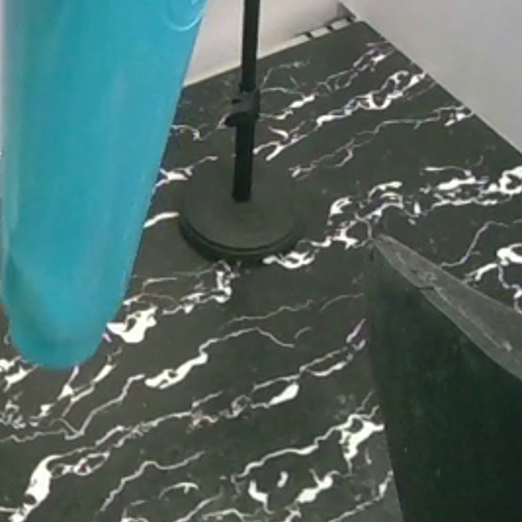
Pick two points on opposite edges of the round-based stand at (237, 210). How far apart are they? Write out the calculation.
Actual size ≈ 10.6 cm
Edge pixels: (180, 210), (300, 210)
Size in the image = 300 − 180 = 120 px
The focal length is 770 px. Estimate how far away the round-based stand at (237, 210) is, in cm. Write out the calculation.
Distance = focal length × actual size ÷ size in the image = 770 × 10.6 ÷ 120 = 68.0 cm
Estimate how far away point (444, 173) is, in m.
0.73
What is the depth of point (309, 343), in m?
0.61
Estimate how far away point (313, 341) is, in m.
0.61
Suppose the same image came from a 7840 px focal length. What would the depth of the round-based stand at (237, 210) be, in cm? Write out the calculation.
Distance = focal length × actual size ÷ size in the image = 7840 × 10.6 ÷ 120 = 692.5 cm
